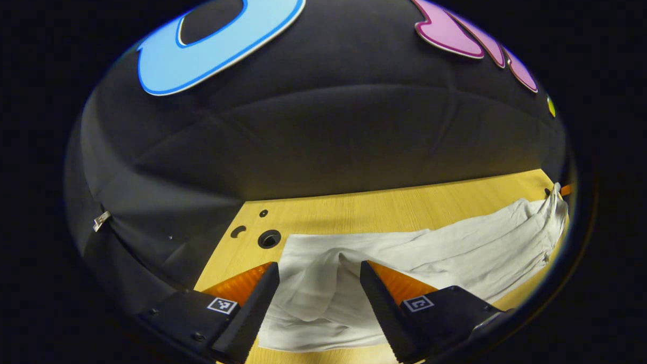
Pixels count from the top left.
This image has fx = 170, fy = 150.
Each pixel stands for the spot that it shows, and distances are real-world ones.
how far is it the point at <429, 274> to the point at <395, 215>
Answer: 150 mm
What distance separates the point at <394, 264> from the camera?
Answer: 215 mm
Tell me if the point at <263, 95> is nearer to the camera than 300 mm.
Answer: Yes
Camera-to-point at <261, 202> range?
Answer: 413 mm
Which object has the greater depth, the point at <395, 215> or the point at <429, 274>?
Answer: The point at <395, 215>
